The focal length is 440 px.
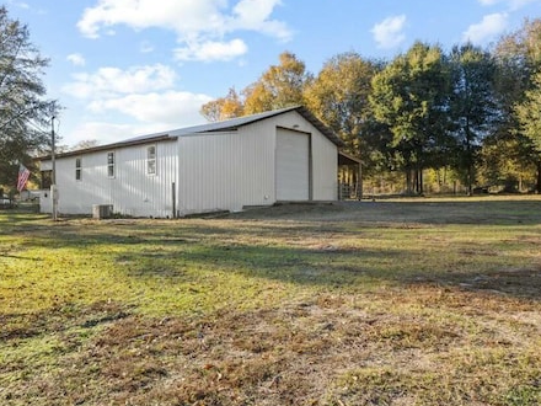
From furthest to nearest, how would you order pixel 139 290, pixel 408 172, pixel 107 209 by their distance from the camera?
pixel 408 172
pixel 107 209
pixel 139 290

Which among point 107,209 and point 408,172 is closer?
point 107,209

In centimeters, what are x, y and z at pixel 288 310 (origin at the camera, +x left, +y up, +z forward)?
(-16, -100, 410)

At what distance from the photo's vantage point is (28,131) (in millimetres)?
27852

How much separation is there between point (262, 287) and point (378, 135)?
108 feet

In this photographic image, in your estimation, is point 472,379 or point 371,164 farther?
point 371,164

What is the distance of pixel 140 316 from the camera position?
388 cm

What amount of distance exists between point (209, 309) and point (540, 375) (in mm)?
2591

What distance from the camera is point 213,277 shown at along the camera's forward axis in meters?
5.55

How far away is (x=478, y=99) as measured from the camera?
35.0m

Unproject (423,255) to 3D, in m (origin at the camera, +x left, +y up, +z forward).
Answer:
(-2.43, -0.84, 7.18)

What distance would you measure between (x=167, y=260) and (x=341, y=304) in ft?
11.3

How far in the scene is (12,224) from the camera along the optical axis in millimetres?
15319

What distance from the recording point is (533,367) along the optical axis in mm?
2832

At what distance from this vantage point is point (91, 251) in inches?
307

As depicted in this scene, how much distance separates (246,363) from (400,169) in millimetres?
35426

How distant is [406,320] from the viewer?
12.3 ft

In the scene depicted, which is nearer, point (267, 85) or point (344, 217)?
point (344, 217)

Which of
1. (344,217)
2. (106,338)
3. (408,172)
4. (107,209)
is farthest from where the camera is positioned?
(408,172)

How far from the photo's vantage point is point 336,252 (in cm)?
755

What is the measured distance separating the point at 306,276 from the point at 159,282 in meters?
1.85

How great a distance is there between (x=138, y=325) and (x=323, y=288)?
7.06ft

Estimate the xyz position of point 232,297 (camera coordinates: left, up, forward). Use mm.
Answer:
(397, -987, 4586)
